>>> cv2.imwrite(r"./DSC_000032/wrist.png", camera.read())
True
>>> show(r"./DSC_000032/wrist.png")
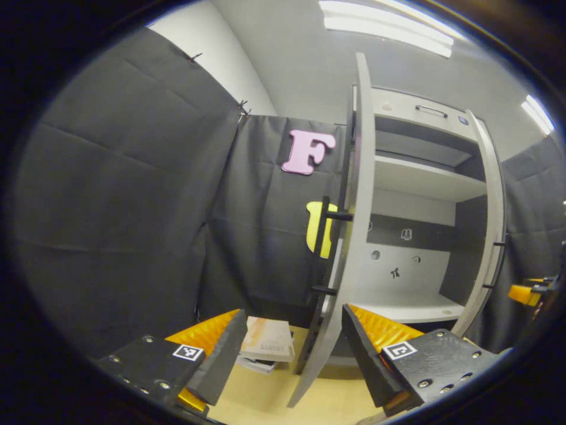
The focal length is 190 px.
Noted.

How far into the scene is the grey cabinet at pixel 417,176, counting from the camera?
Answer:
16.5 inches
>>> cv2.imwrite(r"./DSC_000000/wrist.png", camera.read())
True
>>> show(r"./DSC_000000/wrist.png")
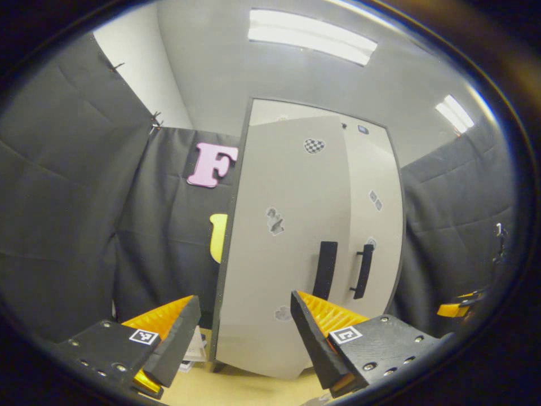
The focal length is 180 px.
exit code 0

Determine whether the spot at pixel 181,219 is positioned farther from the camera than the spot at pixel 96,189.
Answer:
yes
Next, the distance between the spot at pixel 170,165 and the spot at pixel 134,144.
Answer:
11.3 inches
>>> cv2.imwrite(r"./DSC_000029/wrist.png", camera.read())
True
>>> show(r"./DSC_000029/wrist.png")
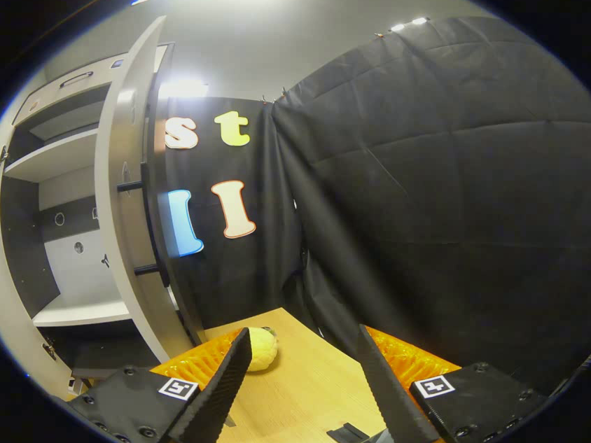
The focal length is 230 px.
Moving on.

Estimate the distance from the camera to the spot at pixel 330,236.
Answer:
37.4 inches
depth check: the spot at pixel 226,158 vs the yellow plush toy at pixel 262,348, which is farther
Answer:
the spot at pixel 226,158
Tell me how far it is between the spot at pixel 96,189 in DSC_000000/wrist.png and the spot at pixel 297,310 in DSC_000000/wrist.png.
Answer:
35.3 inches
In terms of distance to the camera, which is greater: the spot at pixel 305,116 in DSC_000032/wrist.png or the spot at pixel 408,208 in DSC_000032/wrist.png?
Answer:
the spot at pixel 305,116 in DSC_000032/wrist.png
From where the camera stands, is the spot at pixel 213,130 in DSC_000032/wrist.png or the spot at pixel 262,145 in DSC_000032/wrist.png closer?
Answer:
the spot at pixel 213,130 in DSC_000032/wrist.png
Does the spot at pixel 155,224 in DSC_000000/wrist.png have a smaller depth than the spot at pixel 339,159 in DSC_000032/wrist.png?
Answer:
yes
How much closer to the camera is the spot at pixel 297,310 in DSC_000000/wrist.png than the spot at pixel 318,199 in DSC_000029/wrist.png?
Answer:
34.9 inches
